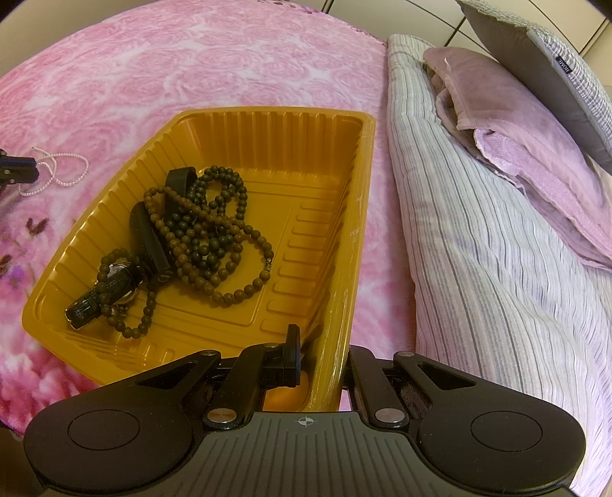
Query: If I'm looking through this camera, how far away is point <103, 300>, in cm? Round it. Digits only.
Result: 16
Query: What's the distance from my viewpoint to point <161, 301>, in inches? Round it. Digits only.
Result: 8
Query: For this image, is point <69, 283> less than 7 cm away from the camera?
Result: nope
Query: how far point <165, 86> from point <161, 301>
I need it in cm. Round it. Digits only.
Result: 36
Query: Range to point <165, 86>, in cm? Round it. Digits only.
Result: 34
